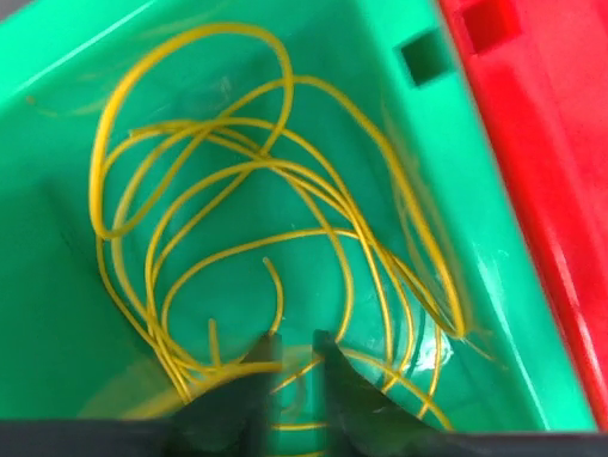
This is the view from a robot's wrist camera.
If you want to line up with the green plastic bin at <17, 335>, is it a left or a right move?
left
